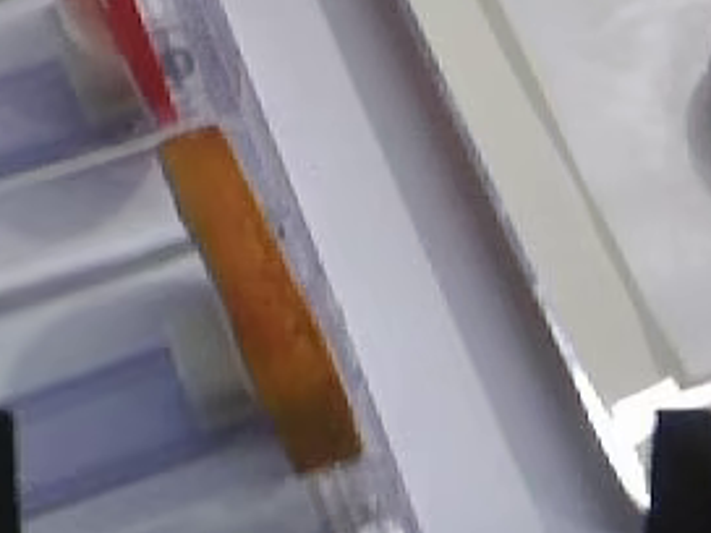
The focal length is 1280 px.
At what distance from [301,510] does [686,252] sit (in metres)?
0.136

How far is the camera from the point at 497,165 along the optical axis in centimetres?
39.6

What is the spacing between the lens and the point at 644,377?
36.9 cm

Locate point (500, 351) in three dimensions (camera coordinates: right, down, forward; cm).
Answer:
(4.2, 2.5, 37.6)

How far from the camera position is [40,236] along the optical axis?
15.63 inches

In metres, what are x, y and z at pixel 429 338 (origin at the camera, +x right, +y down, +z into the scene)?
(0.022, 0.021, 0.379)

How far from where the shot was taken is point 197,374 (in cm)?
34.0

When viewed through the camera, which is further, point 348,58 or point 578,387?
point 348,58

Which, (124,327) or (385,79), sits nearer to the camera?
(124,327)

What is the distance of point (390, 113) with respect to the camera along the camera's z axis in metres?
0.409

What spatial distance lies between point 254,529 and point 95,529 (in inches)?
1.76

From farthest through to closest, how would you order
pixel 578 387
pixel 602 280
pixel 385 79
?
pixel 385 79
pixel 602 280
pixel 578 387

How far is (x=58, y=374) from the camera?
379 mm

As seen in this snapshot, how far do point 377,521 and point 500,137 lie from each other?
12.5cm

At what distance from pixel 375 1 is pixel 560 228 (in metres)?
0.103

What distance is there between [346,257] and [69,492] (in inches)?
4.16

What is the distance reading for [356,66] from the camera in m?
0.416

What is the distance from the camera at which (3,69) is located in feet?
1.382

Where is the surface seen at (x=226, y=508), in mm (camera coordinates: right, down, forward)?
(-36, 67, 361)

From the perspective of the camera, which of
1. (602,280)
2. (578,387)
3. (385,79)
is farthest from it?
(385,79)

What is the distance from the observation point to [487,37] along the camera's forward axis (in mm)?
415

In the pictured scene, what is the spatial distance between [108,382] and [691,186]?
18.4 centimetres

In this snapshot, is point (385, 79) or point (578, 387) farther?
point (385, 79)
